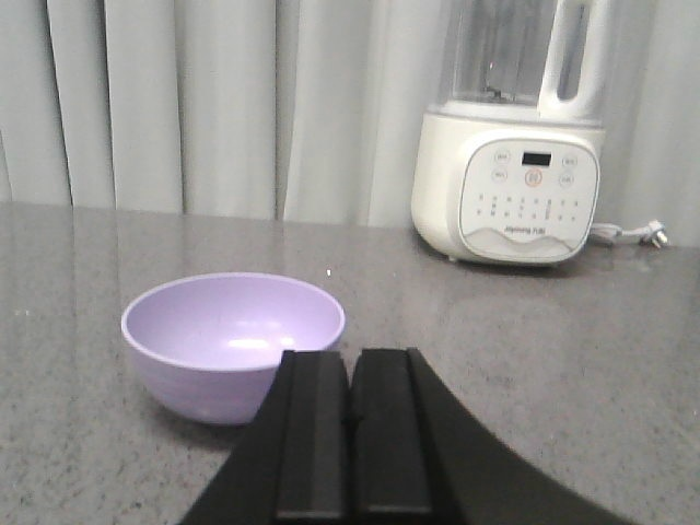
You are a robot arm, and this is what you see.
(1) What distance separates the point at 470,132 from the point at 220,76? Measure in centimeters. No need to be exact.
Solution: 36 centimeters
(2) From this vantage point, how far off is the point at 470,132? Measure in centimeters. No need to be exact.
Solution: 59 centimeters
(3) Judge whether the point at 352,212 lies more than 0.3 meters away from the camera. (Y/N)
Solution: Y
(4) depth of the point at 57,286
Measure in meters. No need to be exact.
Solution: 0.51 meters
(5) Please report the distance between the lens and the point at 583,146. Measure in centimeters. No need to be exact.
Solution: 58 centimeters
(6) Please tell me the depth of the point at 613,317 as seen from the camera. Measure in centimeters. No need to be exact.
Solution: 53 centimeters
